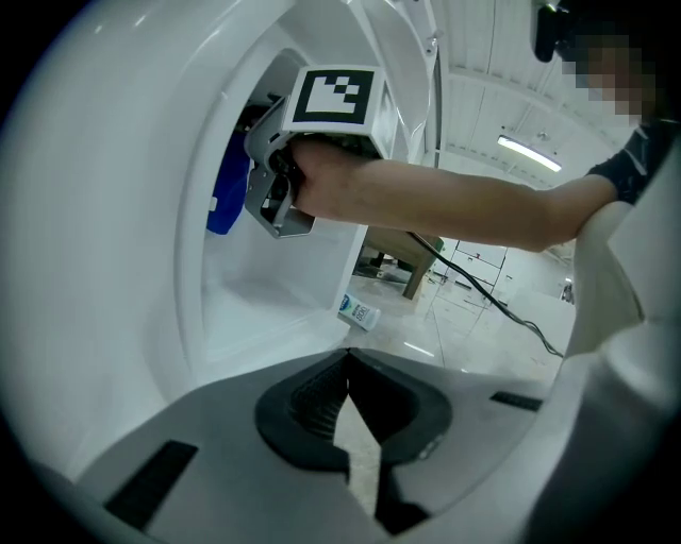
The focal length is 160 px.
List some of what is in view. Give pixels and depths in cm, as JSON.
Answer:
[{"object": "cloth", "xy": [227, 190], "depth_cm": 17.3}]

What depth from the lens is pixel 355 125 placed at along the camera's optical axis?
0.08 meters

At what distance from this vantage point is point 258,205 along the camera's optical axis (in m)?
0.14

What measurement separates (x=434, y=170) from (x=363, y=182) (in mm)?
57

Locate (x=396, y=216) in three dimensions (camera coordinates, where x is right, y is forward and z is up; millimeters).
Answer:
(41, 117, 42)

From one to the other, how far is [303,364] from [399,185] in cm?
13.4

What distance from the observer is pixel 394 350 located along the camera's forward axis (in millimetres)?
381

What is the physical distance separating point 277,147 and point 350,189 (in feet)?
0.22

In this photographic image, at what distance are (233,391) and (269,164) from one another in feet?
0.50

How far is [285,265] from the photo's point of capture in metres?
0.34

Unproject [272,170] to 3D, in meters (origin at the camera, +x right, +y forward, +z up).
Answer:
(-0.060, 0.118, 0.086)

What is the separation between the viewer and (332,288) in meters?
0.31

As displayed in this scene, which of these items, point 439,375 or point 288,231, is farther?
point 288,231

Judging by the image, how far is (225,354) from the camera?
0.14 m

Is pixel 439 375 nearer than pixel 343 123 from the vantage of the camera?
Yes

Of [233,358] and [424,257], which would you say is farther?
[424,257]

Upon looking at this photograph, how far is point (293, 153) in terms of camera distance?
12.4 centimetres

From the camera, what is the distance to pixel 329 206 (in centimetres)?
13.2
